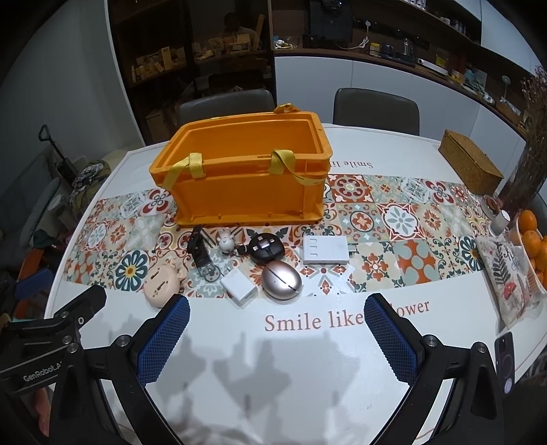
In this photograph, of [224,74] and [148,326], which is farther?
[224,74]

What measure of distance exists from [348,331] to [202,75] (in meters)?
1.68

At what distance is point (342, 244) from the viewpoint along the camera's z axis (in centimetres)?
33.8

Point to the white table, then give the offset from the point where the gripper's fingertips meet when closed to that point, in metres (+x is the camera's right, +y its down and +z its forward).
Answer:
[308,359], offset (0.042, 0.133, 0.122)

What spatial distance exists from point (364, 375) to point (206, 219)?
1.243 feet

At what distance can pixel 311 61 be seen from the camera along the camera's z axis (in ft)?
2.41

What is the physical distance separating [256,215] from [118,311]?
0.33 m

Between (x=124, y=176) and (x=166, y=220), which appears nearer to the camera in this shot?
(x=166, y=220)

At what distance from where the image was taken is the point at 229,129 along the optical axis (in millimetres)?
405

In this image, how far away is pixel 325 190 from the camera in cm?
44.5

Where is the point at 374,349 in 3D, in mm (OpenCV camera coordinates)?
(142, 163, 249)

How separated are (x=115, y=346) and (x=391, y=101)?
0.91m

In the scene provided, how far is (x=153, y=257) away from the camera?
36.2 centimetres

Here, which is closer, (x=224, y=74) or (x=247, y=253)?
(x=247, y=253)

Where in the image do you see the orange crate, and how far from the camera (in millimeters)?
(246,181), 315 millimeters

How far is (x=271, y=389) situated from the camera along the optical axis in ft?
0.75

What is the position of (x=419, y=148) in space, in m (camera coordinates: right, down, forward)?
(0.510, -0.310, 0.577)

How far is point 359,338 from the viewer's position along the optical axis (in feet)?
0.86

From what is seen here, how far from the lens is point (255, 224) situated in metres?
0.40
